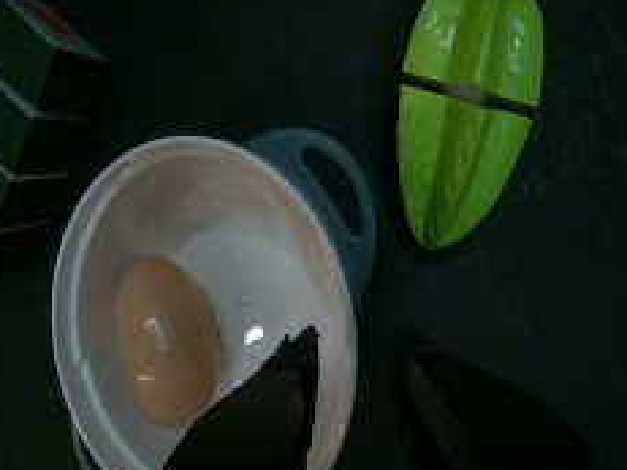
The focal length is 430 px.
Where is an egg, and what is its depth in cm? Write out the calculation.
Pixel: (158, 327)
Edge pixels: (118, 355), (214, 328)
Apparent span = √((214 - 118)² + (355 - 328)²) = 100 px
Physical span ≈ 3.7 cm
Depth = focal length · physical span / apparent span = 430 · 3.7 / 100 = 15.9 cm
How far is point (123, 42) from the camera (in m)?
0.192
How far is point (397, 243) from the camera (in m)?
0.190
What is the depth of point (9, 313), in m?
0.219
